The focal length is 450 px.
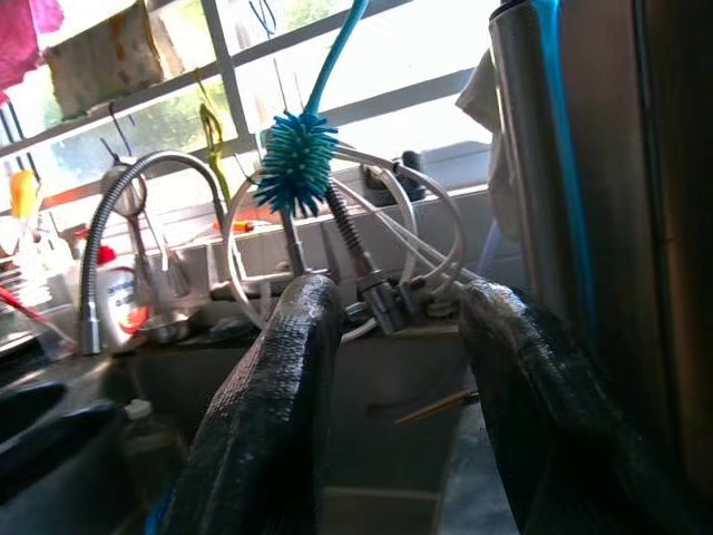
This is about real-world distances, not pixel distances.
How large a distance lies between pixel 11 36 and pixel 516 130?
2.773 ft

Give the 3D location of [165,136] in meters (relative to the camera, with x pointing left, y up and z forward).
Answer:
(0.280, 0.179, 0.652)

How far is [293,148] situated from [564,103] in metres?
0.231

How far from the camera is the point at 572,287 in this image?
0.658ft

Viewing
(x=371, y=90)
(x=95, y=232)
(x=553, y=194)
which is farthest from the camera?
(x=371, y=90)

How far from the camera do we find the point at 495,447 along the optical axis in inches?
3.34

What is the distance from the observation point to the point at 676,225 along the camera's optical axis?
0.174 m

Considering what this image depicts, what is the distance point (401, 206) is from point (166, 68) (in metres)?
0.398

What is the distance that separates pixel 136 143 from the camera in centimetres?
67.4

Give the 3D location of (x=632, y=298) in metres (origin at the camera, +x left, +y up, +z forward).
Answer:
(-0.120, -0.018, 0.188)

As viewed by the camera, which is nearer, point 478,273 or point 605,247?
point 605,247

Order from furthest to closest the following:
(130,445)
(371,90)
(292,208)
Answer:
(130,445), (371,90), (292,208)

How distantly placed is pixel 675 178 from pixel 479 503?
0.184m

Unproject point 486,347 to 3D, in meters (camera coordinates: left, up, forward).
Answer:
(-0.025, -0.017, 0.084)

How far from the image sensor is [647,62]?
0.540ft

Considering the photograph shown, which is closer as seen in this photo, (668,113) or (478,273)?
(668,113)

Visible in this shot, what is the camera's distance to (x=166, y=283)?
678 mm

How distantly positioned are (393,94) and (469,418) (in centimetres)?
37.6

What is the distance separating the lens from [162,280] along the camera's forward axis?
0.679 meters

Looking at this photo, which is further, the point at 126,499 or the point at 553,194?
the point at 126,499

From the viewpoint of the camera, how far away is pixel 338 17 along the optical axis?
0.513m

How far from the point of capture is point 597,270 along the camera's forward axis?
0.192 meters

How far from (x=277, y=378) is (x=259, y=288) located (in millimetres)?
513
